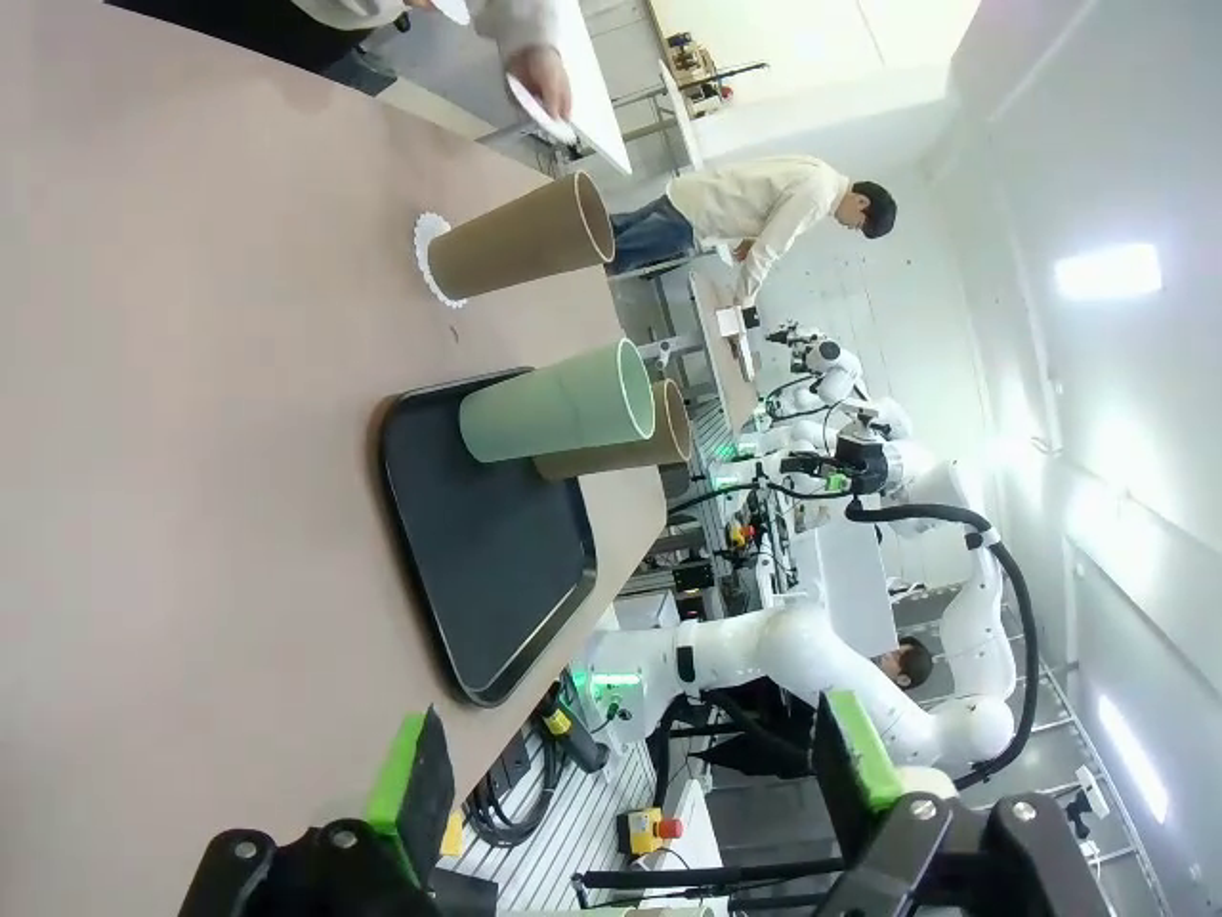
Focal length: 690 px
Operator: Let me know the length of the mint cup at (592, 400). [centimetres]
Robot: 17.2
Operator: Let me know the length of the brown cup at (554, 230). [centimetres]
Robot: 16.9
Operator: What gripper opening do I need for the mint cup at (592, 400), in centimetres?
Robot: 7.4
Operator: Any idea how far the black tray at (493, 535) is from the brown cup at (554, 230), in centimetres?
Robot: 27.5
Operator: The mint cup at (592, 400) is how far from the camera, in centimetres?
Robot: 54.9
